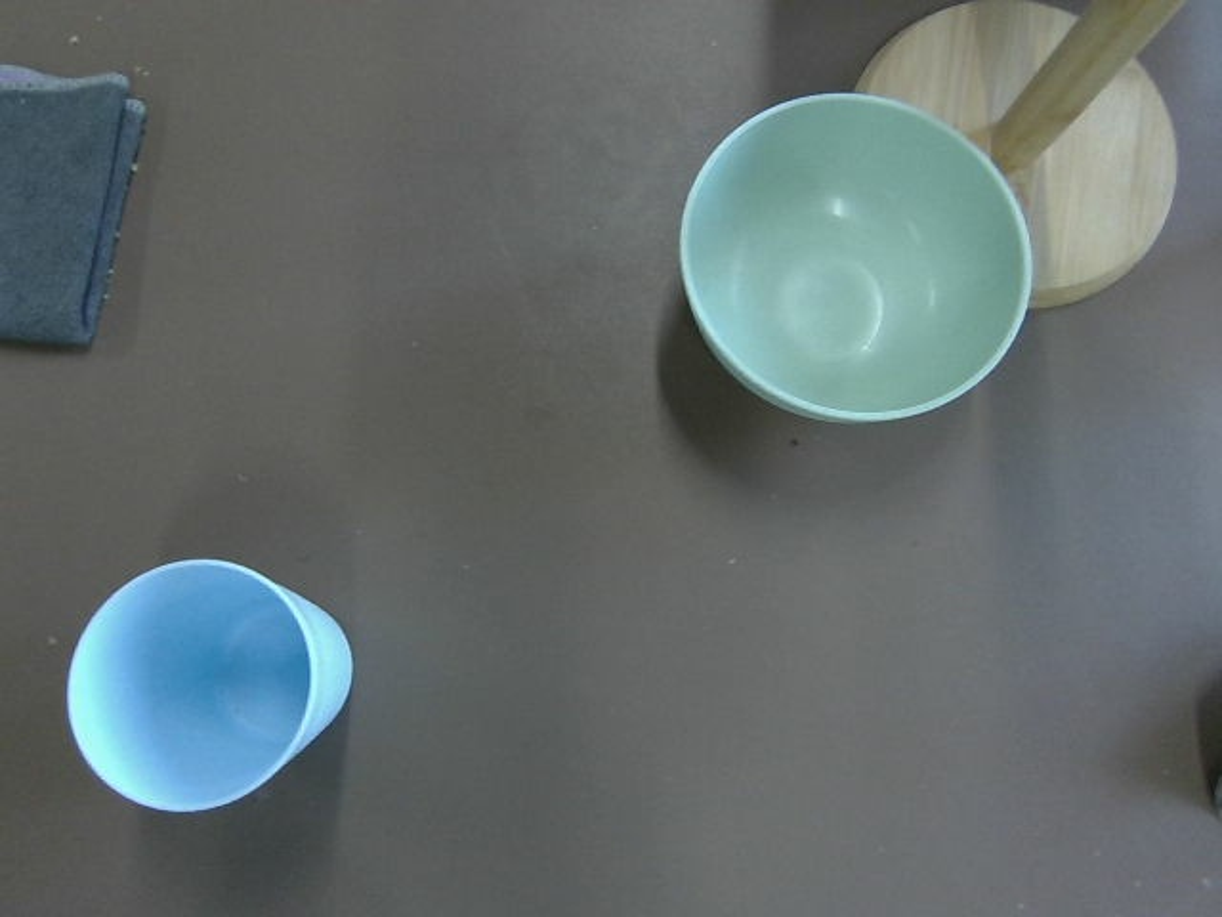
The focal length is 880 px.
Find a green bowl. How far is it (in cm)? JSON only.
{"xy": [854, 247], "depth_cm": 38.5}
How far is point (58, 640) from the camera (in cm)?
35.6
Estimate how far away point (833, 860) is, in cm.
34.4
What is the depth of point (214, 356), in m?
0.381
